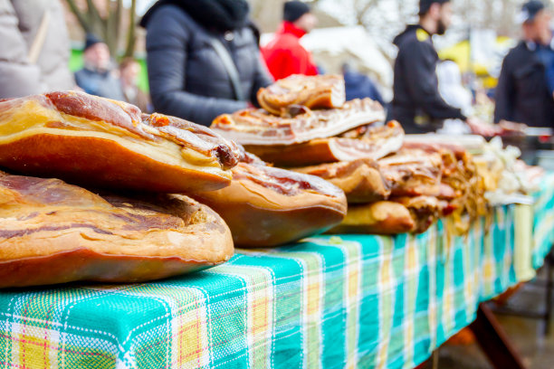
### How far back from the lens is the spot at 6,32? Tell me briefly.
Depth: 3.29 m.

### What depth does the camera see the sleeve of coat at 175,73 at? Answer in a sentence.
That's 3.84 m.

### How far away from the viewer does the spot at 87,203 sit? Answer in a sentence.
I'd estimate 2.50 m.

